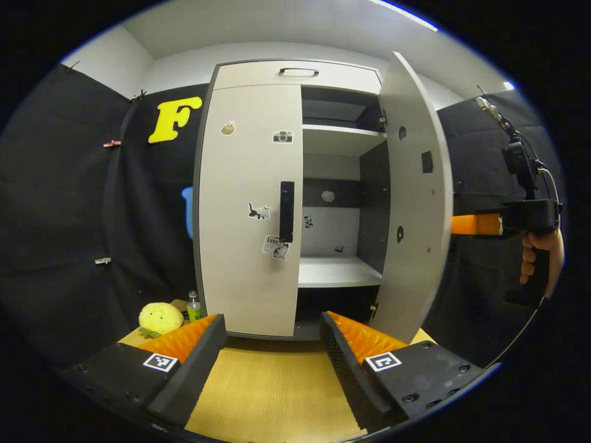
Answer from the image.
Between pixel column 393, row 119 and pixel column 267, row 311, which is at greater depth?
Pixel column 267, row 311.
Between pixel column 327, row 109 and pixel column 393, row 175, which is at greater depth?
Pixel column 327, row 109.
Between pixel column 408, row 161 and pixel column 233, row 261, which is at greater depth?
Pixel column 233, row 261.
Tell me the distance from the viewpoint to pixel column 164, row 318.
50.2 centimeters.
